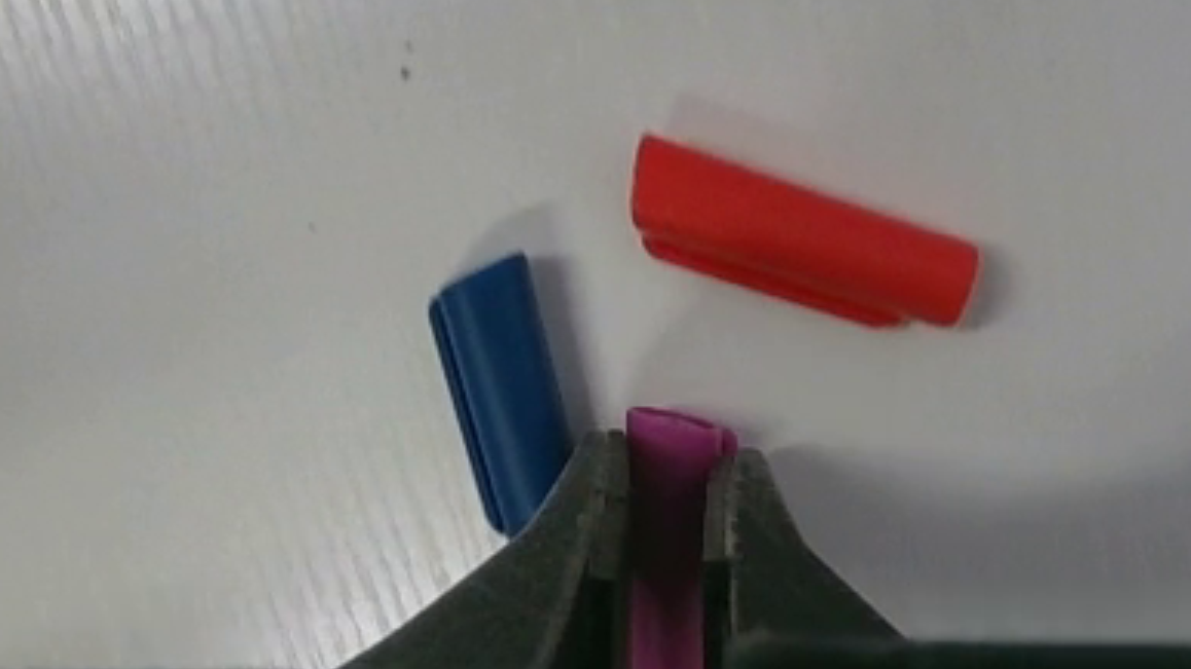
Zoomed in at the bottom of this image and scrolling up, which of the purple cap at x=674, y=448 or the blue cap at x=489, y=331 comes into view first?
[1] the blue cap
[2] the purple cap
[2] the purple cap
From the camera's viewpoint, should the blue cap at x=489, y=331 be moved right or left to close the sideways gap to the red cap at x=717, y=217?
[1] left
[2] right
[2] right
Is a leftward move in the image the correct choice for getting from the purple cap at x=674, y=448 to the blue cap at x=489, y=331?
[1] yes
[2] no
[1] yes
